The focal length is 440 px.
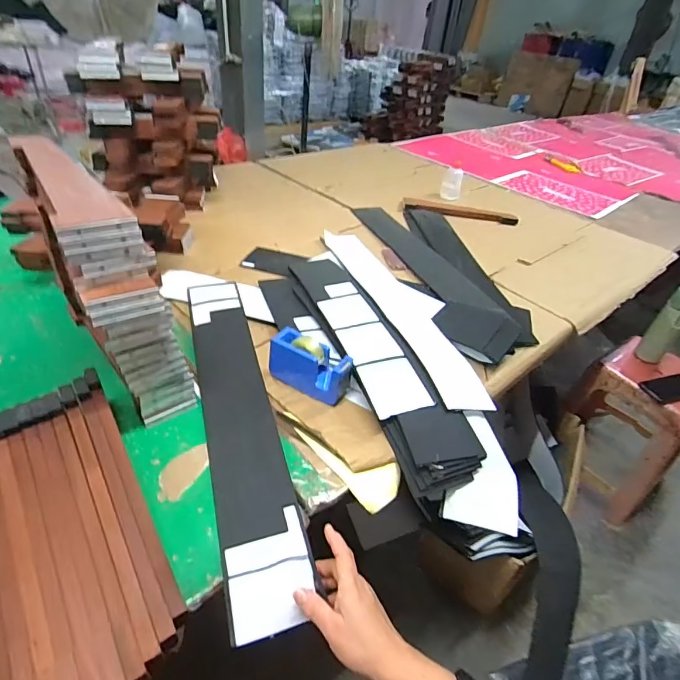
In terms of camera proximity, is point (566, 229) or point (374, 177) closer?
point (566, 229)

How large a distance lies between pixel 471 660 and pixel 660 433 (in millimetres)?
747

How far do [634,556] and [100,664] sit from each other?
1373 millimetres

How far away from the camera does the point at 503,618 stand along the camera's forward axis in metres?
1.03

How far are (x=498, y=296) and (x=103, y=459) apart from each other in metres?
0.82

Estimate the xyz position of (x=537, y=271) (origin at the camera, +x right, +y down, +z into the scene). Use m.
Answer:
(0.504, -0.174, 1.109)

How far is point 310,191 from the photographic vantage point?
143.4cm

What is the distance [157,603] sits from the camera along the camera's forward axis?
16.17 inches

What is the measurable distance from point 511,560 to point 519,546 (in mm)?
41

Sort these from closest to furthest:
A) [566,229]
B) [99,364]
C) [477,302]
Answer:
[99,364], [477,302], [566,229]

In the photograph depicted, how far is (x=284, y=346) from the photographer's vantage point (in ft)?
2.19

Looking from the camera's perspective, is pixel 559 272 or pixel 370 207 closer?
pixel 559 272

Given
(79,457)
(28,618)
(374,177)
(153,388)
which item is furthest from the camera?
(374,177)

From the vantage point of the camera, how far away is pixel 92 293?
1.610 ft

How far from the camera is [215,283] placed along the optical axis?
92.4 cm

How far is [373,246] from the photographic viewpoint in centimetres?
112.7

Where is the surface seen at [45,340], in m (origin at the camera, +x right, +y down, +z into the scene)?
(-0.507, 0.002, 0.751)

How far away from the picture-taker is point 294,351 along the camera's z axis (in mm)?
664

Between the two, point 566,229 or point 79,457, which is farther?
point 566,229

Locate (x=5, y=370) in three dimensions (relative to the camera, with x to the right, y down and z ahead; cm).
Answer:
(-53.0, 4.8, 69.0)

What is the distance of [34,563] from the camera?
422 mm

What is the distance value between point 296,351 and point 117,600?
0.37 meters

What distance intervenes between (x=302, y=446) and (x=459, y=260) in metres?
0.69
